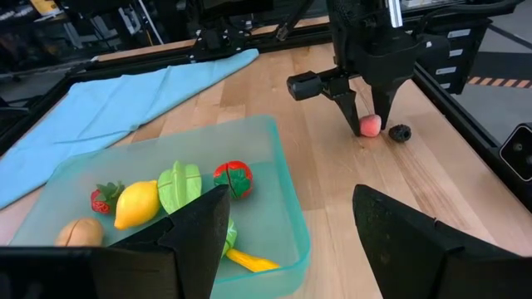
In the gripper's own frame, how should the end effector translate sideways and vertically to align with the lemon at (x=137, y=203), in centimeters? left: 15.1 cm and down: 9.4 cm
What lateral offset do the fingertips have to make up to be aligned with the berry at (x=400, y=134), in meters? right: 0.152 m
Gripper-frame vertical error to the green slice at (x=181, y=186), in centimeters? down: 7.8 cm
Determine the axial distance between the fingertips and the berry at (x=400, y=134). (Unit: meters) roughly 0.223 m
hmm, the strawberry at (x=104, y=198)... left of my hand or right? left
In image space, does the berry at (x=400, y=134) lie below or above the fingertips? above
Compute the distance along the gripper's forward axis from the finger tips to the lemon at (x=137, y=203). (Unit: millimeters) roughly 154 mm
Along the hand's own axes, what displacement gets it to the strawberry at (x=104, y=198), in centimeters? left: 20.0 cm, down: 10.0 cm and forward: 17.4 cm
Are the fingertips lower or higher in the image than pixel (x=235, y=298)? higher
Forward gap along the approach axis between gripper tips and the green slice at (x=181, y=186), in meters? roughly 0.164 m
